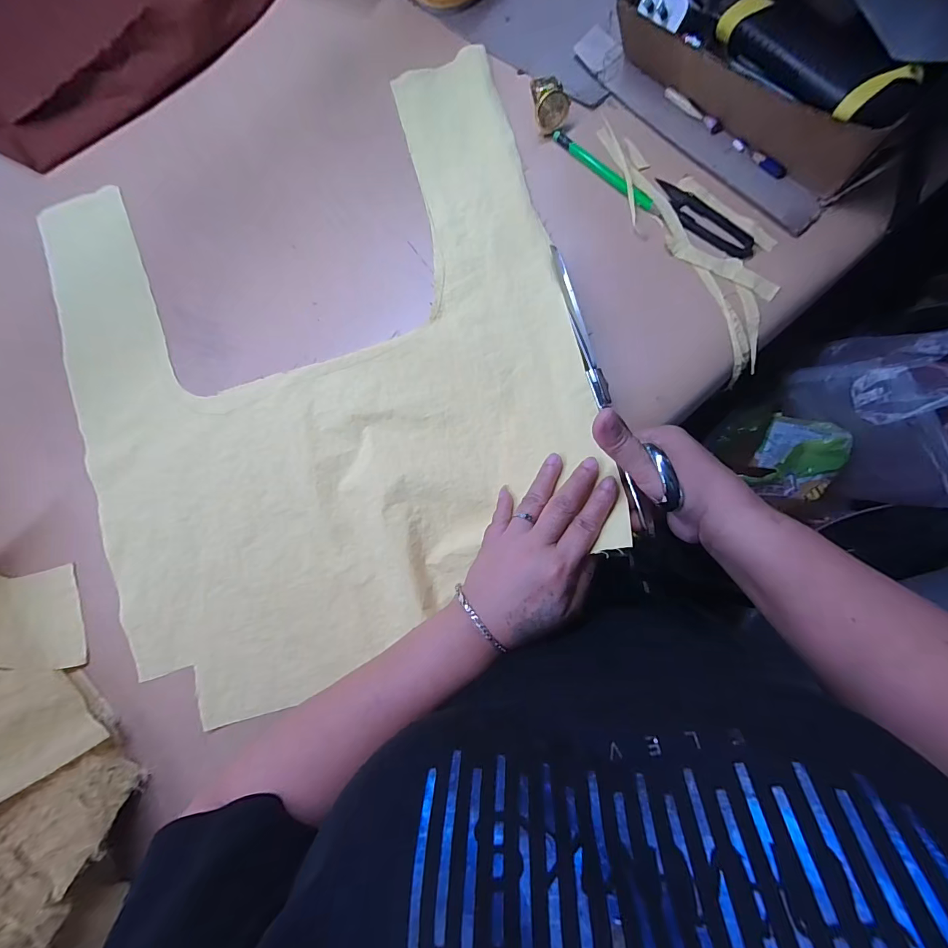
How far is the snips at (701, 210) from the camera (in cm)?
33.6
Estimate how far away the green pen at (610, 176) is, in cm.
35.1
